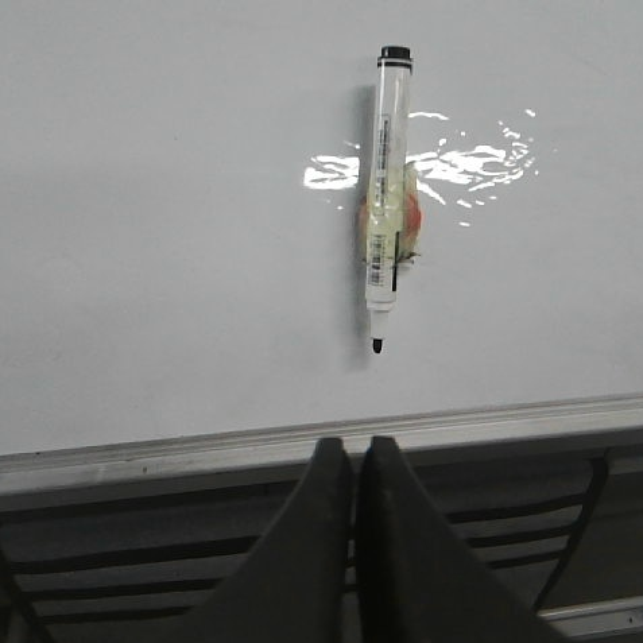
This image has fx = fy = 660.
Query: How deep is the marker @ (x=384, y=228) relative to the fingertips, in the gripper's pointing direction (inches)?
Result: Around 7.5 inches to go.
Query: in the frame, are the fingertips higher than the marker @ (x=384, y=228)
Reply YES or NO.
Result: NO.
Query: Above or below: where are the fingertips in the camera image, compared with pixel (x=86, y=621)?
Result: In the camera image, the fingertips are above pixel (x=86, y=621).
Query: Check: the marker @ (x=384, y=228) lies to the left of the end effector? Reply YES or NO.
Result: NO
